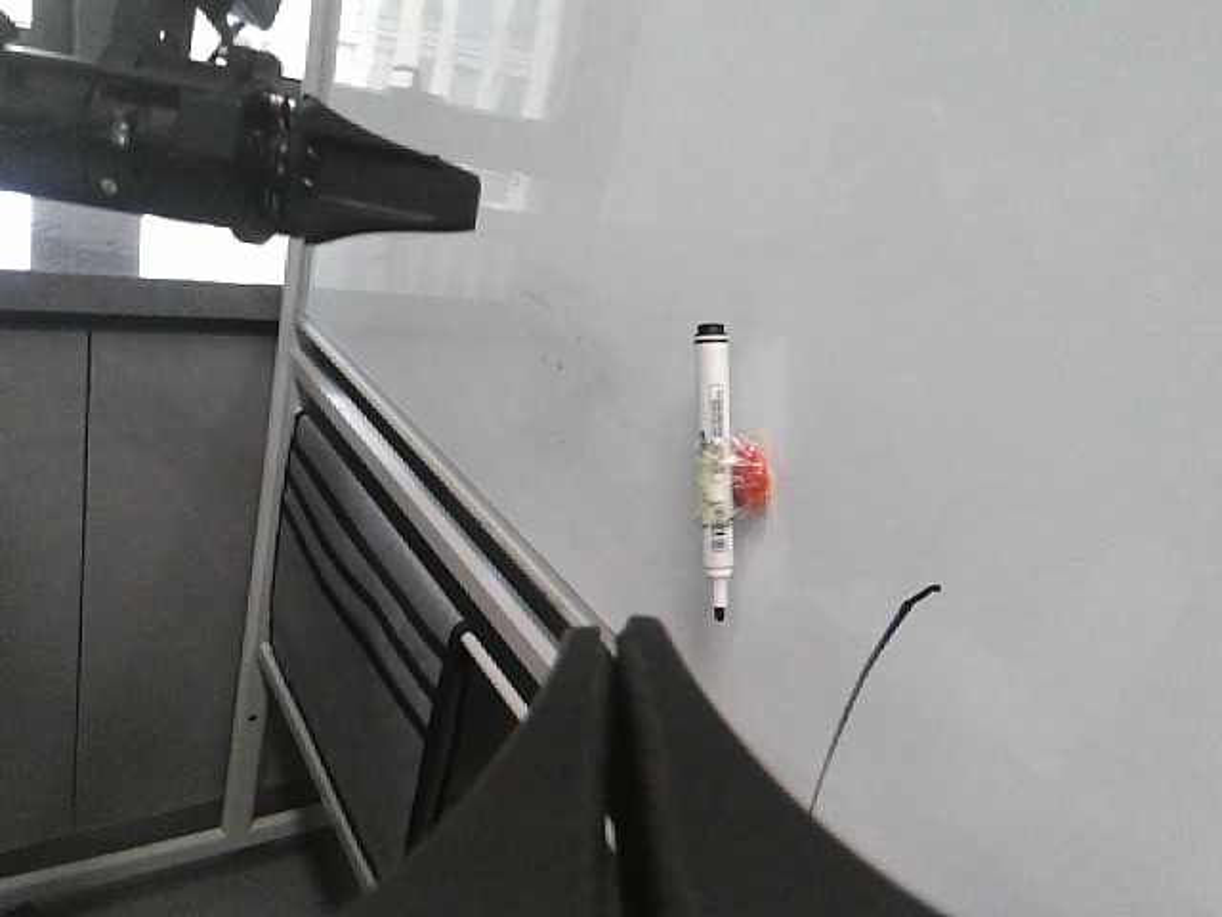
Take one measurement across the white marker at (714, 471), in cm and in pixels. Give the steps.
True span ≈ 13.4 cm
Endpoints: (712, 325), (717, 619)
Span in the image = √((717 - 712)² + (619 - 325)²) = 294 px
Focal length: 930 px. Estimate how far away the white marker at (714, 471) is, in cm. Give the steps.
Depth = focal length × true span / span in the image = 930 × 13.4 / 294 = 42.4 cm
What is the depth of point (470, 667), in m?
0.687
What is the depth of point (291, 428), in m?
0.994
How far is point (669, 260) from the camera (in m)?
0.472
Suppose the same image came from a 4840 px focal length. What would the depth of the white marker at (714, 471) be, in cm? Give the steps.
Depth = focal length × true span / span in the image = 4840 × 13.4 / 294 = 220.6 cm
